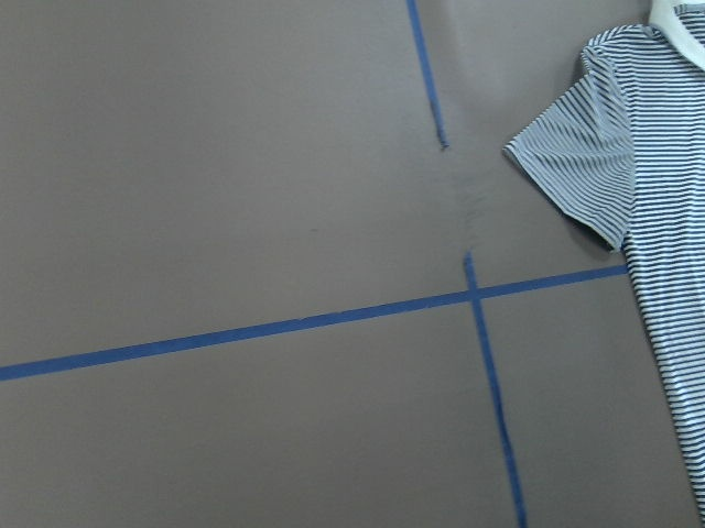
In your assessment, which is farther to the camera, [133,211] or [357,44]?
[357,44]

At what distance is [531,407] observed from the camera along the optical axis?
1.564ft

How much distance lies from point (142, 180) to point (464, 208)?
0.964ft

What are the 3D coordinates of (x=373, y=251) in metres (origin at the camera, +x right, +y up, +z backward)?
(0.019, 0.014, -0.466)

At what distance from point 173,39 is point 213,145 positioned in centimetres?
10.6

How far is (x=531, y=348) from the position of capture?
490 millimetres

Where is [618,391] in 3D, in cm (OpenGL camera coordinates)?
(26.2, -12.3, -50.6)

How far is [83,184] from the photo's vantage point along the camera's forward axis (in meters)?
0.41

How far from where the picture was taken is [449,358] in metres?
0.47

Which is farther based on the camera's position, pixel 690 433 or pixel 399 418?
pixel 690 433

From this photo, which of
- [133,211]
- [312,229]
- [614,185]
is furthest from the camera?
[614,185]

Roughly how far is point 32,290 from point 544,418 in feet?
1.47

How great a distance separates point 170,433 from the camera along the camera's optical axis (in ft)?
1.28

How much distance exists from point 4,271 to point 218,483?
0.747 ft

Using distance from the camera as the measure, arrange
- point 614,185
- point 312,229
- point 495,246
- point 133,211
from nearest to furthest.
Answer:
point 133,211, point 312,229, point 495,246, point 614,185

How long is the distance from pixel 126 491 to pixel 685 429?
0.52m

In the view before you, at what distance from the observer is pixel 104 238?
407 millimetres

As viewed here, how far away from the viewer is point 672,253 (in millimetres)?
558

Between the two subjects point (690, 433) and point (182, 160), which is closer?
point (182, 160)

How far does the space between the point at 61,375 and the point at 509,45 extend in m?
0.54

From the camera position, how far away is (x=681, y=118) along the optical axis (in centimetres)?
60.9

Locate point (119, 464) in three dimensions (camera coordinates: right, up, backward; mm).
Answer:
(-172, -146, -377)

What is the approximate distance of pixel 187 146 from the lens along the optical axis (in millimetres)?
440
